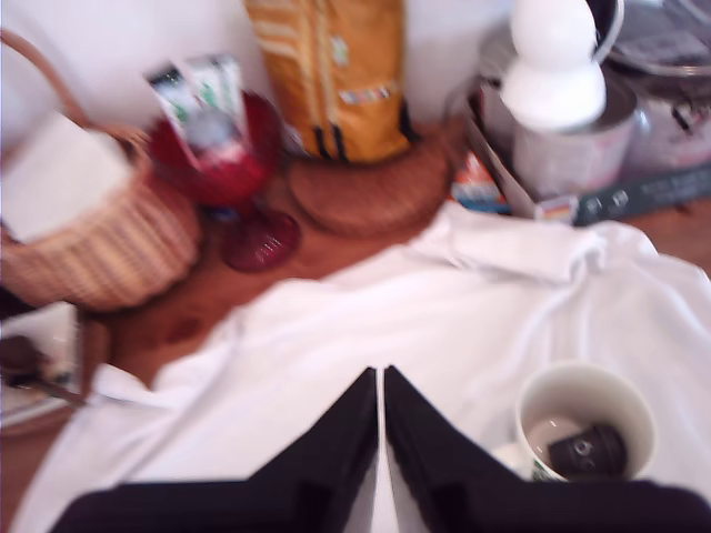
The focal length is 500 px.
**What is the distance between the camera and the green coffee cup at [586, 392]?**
0.362 metres

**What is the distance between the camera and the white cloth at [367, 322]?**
0.494 metres

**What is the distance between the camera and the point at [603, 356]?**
0.431 metres

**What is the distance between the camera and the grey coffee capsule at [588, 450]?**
0.354 metres

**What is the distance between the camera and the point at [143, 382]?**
0.491 metres

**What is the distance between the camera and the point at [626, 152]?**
0.491 metres

